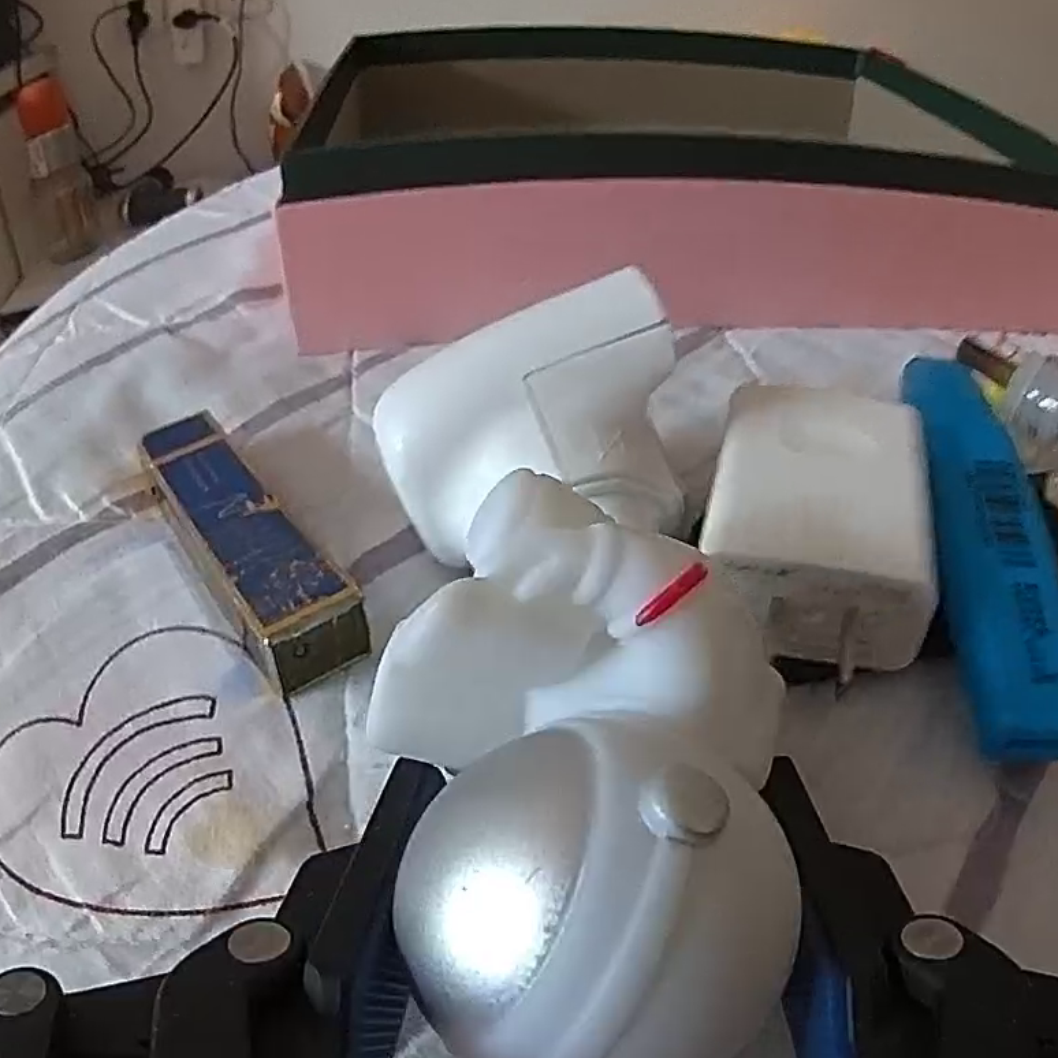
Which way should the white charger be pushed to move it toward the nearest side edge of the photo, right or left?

Right

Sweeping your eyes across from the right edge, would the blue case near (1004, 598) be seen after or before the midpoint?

Before

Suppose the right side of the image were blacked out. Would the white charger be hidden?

Yes

